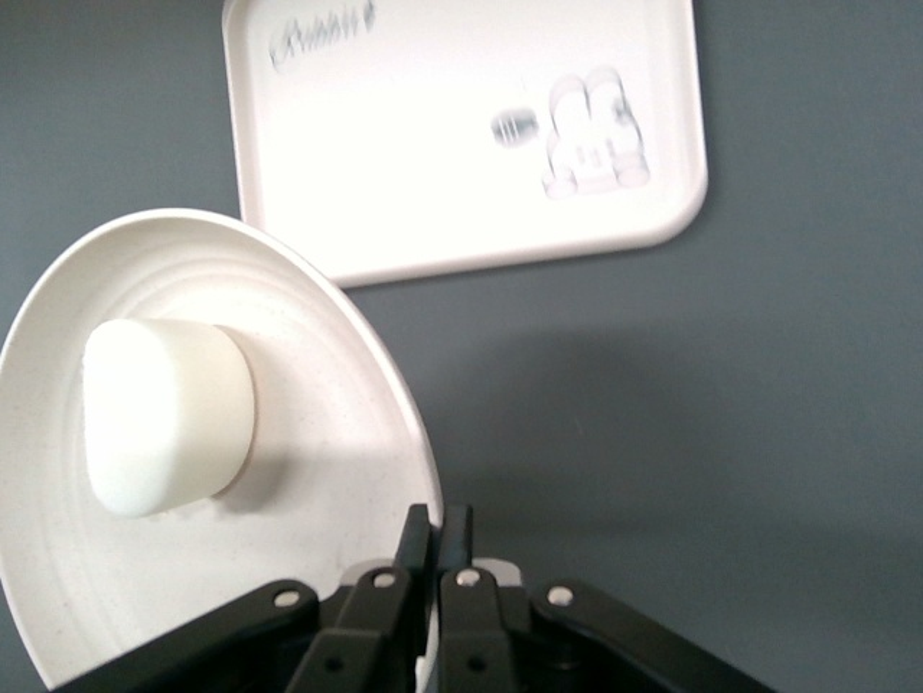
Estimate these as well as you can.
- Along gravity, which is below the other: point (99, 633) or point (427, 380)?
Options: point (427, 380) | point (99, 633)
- point (427, 380)
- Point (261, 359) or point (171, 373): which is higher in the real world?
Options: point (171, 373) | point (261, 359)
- point (171, 373)
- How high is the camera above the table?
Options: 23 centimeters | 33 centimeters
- 33 centimeters
